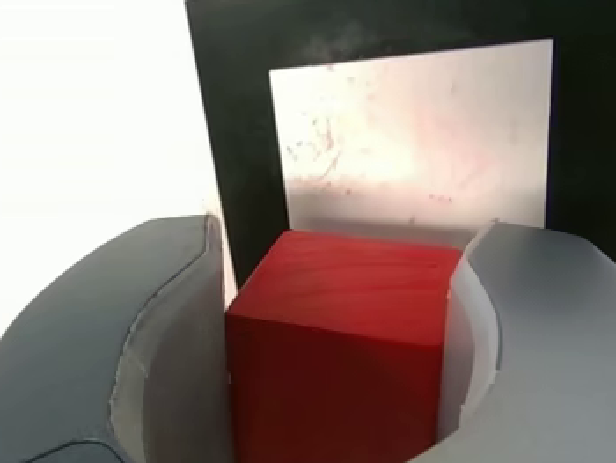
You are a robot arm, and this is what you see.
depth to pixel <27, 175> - 192 millimeters
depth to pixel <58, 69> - 177 millimeters
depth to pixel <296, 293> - 130 millimeters
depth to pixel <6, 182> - 195 millimeters
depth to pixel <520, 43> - 155 millimeters
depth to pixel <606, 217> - 167 millimeters
